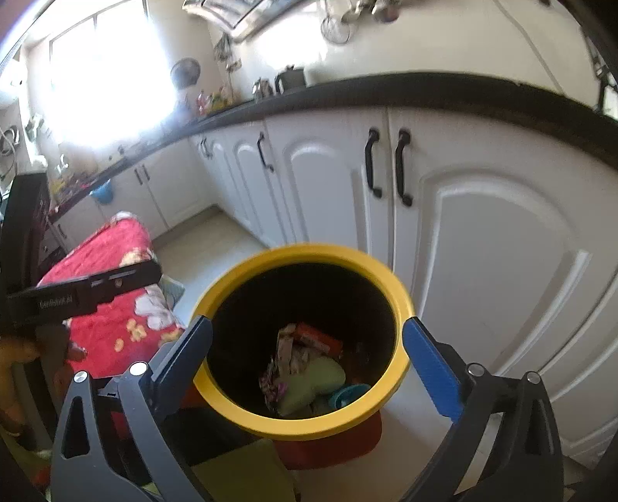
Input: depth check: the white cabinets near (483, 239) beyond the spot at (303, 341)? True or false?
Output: False
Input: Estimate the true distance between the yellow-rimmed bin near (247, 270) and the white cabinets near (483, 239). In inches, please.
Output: Approx. 13.9 in
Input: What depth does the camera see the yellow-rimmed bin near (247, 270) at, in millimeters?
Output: Approx. 347 mm
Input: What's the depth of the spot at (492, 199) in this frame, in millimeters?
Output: Approx. 234 mm
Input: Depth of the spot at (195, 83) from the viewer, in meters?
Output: Approx. 1.618 m
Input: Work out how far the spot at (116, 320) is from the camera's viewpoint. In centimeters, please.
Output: Approx. 22.9 cm
